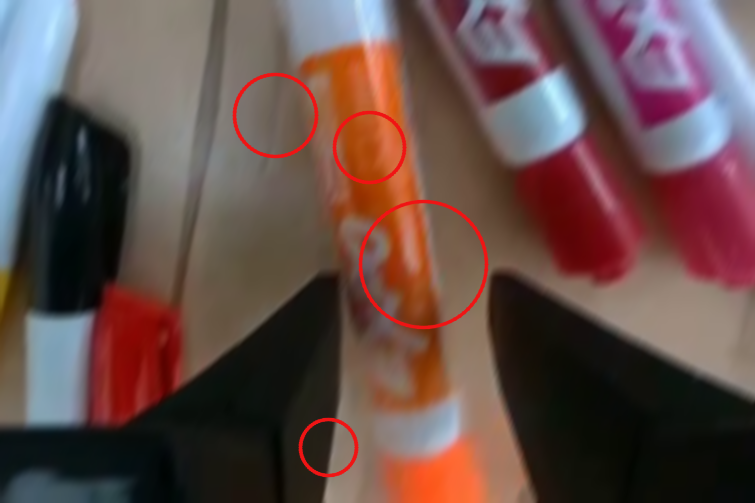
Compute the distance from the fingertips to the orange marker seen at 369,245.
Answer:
0.020m
